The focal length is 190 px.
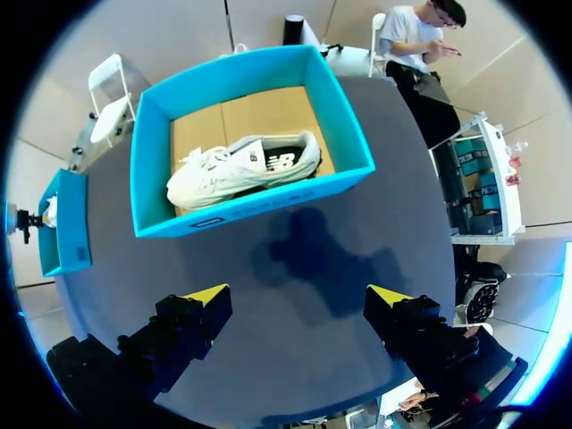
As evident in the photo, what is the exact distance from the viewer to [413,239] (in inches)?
15.72

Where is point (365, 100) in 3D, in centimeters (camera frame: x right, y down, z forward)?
(18.1, -32.6, 41.6)

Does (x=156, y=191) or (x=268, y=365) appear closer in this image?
(x=156, y=191)

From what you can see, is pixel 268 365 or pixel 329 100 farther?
pixel 268 365

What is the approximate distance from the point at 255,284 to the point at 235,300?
57 millimetres

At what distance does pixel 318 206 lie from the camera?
37.8 centimetres

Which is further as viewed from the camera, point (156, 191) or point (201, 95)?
point (201, 95)

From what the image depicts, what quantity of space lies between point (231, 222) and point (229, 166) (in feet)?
0.44

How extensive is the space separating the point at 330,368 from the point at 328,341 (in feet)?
0.30

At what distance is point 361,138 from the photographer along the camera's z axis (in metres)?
0.25

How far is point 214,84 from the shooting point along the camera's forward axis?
297mm

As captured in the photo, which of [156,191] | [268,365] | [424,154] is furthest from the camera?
[424,154]

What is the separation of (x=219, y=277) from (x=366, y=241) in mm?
318

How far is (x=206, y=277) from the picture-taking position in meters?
0.34

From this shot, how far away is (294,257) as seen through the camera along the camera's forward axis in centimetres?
36.6

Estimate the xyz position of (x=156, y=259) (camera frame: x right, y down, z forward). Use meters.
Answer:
(-0.322, 0.090, 0.331)

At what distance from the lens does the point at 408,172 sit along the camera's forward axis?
411mm

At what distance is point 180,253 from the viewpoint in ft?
1.12

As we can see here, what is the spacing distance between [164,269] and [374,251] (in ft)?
1.54

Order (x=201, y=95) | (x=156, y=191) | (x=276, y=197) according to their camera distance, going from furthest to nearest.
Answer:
(x=201, y=95) → (x=156, y=191) → (x=276, y=197)

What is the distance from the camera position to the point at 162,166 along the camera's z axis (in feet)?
1.01

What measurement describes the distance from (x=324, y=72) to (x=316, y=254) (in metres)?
0.35

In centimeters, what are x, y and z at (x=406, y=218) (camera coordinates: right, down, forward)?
(25.8, -0.3, 40.0)
